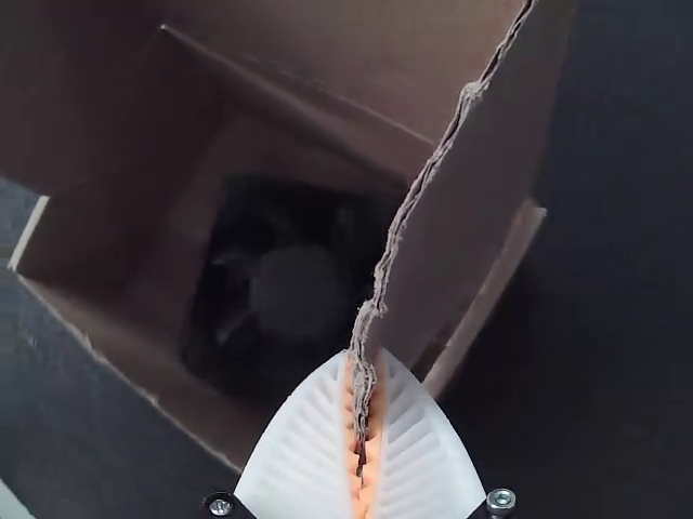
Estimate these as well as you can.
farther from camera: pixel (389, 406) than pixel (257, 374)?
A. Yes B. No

B

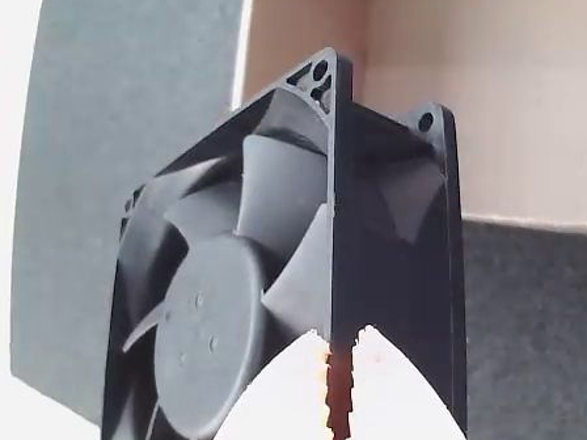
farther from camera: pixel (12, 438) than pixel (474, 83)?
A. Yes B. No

A

